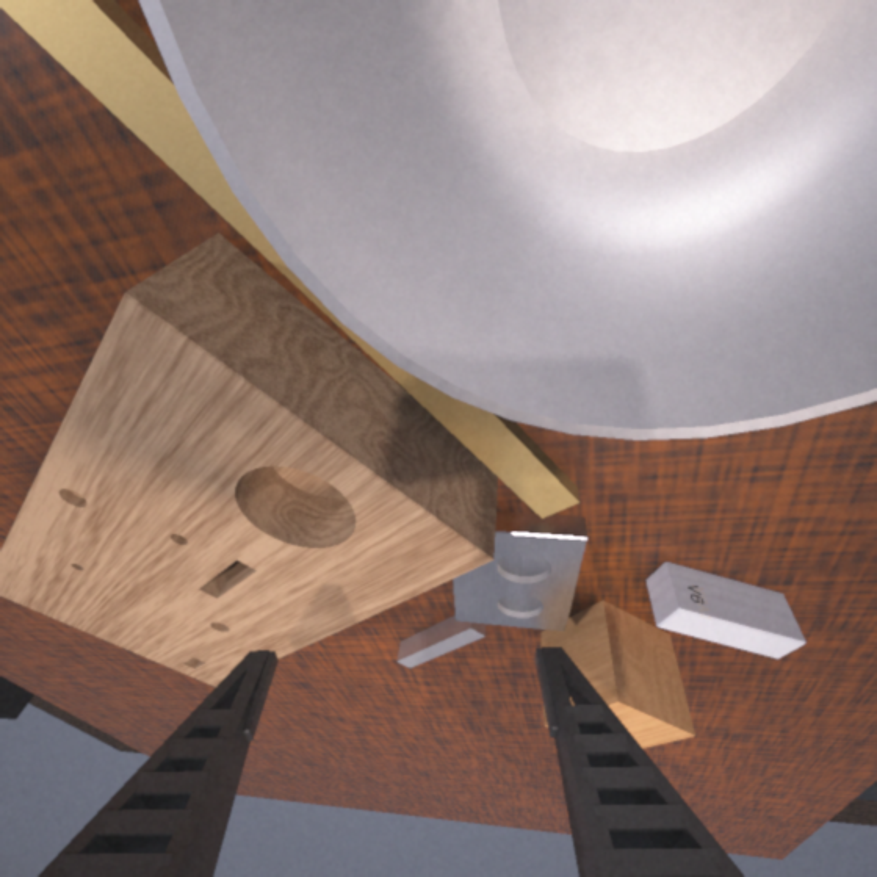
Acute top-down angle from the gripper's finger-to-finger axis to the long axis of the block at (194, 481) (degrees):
45
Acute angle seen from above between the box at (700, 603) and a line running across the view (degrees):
14
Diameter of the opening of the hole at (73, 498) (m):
0.01
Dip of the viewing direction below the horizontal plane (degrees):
49
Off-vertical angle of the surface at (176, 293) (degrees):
0
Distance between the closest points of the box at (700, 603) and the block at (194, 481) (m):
0.09
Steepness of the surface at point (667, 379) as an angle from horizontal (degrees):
62
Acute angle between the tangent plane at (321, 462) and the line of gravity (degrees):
90
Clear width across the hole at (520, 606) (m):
0.02
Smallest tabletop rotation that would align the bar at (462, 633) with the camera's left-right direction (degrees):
51
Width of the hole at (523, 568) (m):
0.02
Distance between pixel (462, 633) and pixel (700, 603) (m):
0.11
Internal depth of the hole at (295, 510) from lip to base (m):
0.02
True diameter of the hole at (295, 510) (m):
0.04
